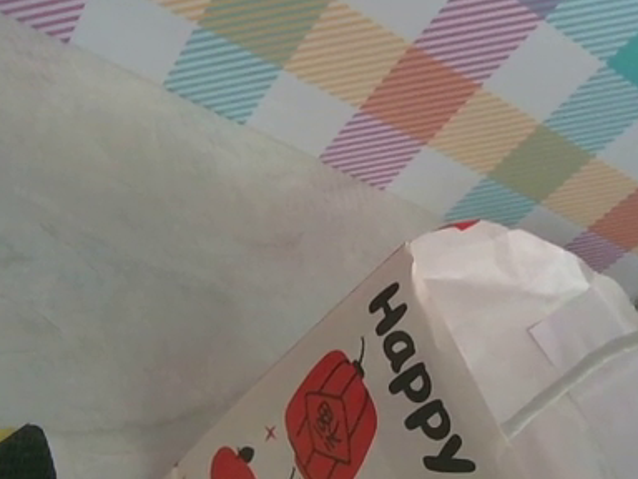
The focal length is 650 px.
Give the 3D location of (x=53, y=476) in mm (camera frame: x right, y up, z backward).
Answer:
(-39, -35, -101)

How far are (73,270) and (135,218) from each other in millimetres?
72

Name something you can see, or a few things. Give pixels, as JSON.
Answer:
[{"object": "bag", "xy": [544, 368]}]

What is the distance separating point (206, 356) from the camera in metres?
0.48

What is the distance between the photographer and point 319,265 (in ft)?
1.98

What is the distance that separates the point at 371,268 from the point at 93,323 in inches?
11.08

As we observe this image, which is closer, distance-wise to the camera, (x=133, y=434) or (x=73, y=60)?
(x=133, y=434)

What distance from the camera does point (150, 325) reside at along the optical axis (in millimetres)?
467

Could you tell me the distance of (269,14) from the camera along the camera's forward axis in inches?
22.65

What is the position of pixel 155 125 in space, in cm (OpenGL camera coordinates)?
(-14.5, 10.2, -59.2)

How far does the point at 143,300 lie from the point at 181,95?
0.24 m

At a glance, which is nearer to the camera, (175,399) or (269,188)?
(175,399)

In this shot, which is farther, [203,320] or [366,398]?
[203,320]

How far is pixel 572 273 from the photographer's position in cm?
29.2

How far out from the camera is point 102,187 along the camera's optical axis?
0.52 m

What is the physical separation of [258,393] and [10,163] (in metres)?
0.30

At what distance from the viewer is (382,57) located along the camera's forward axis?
2.001ft

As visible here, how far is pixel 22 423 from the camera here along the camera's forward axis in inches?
15.05
